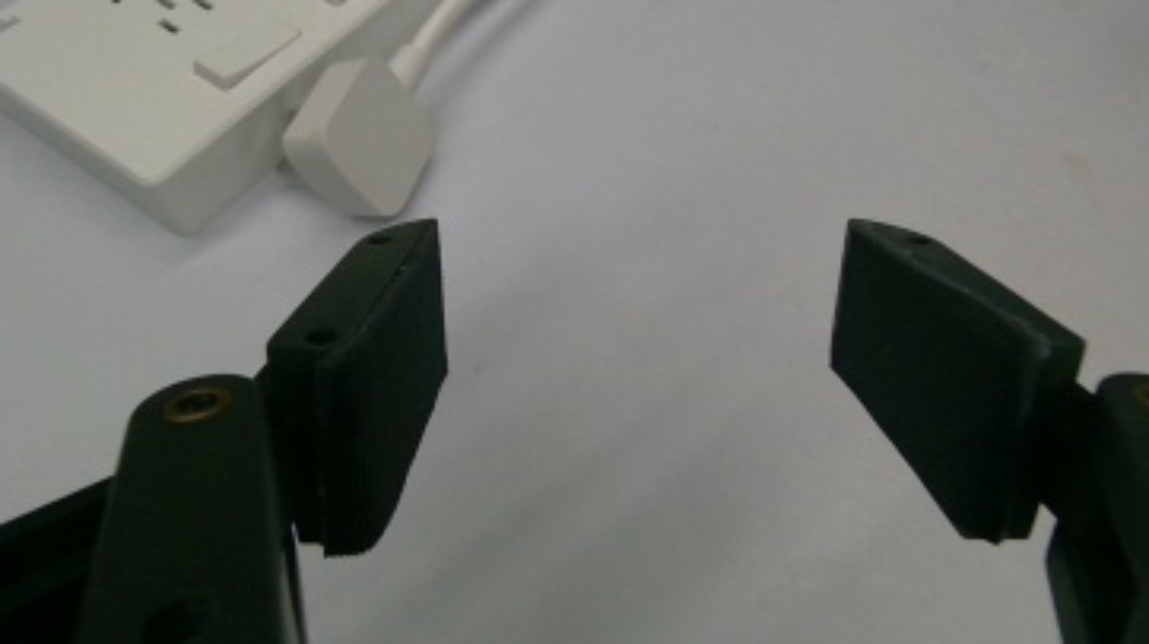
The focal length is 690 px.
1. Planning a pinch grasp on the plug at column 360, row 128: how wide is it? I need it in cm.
I'd say 3.5 cm.
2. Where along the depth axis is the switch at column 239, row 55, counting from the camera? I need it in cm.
It's roughly 19.5 cm from the lens.
